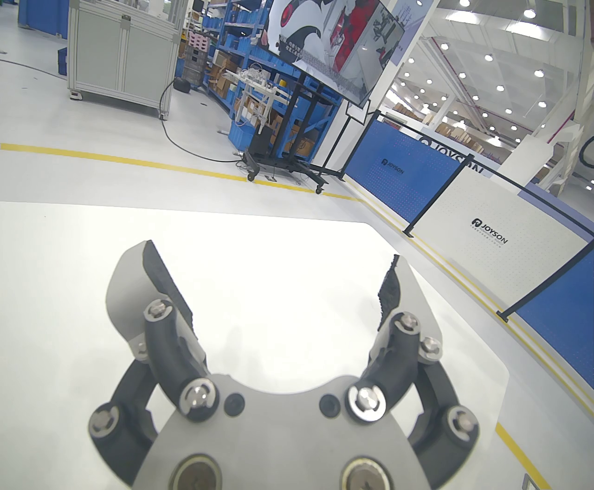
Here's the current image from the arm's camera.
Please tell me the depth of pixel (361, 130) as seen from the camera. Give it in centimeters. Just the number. 353.4
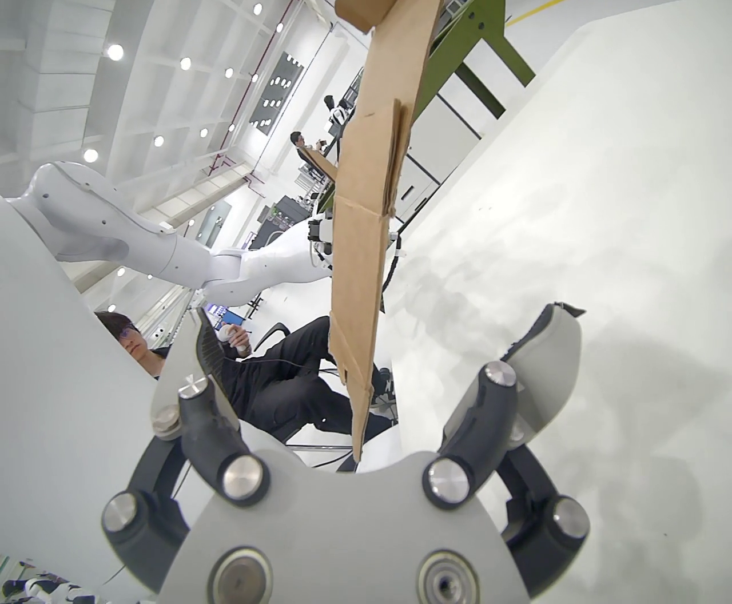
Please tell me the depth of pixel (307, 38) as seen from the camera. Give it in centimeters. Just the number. 534.4
